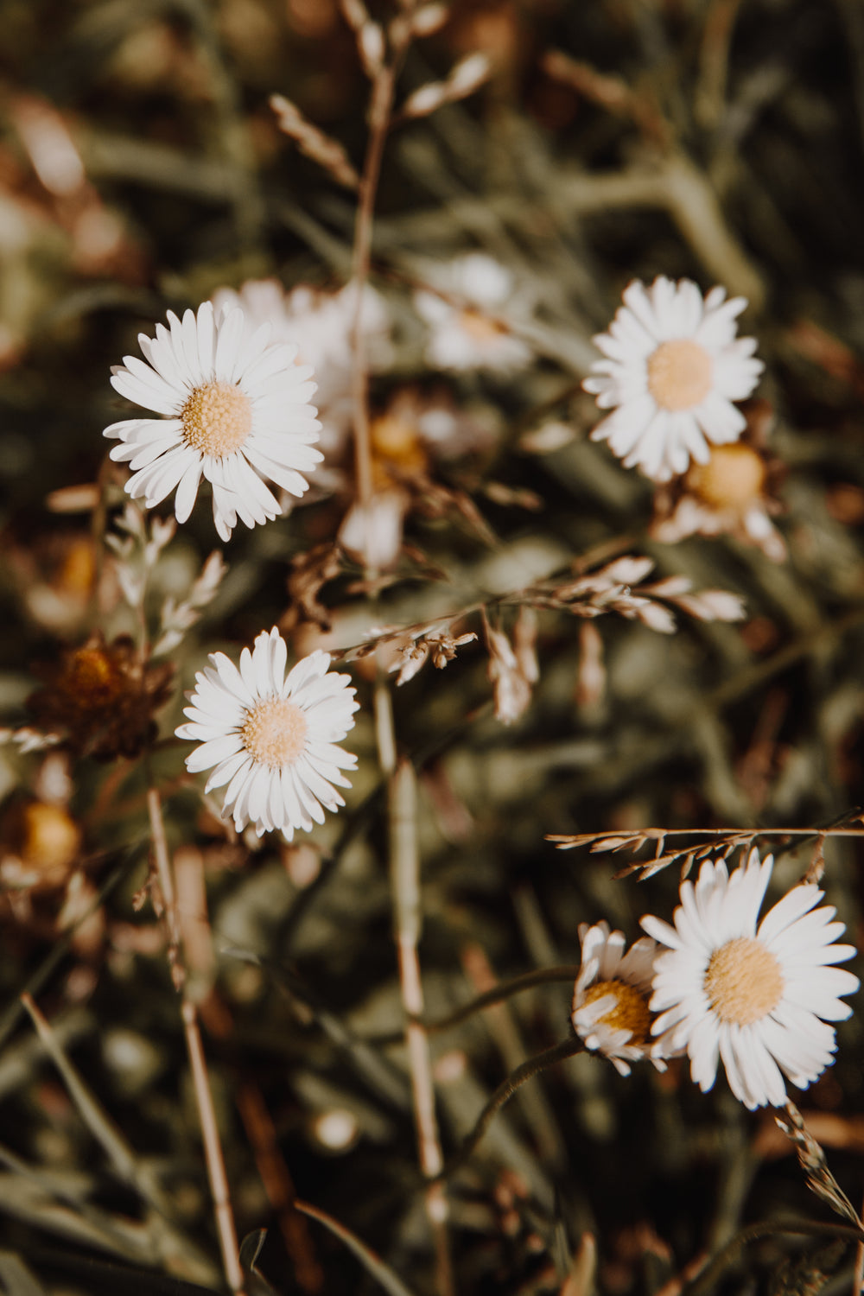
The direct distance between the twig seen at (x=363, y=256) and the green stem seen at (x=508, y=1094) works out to 9 centimetres.
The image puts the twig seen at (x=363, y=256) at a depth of 12 centimetres.
